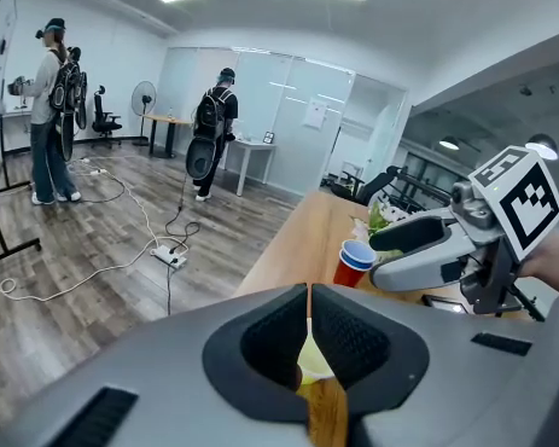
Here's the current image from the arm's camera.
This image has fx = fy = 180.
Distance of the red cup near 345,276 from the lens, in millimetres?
The red cup near 345,276 sits about 357 mm away.
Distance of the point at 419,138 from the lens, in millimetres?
The point at 419,138 sits about 3678 mm away.
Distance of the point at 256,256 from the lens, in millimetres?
The point at 256,256 sits about 1582 mm away.
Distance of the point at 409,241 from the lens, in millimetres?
The point at 409,241 sits about 199 mm away.
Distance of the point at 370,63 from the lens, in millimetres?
The point at 370,63 sits about 2090 mm away.
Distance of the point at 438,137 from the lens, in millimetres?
The point at 438,137 sits about 3408 mm away.
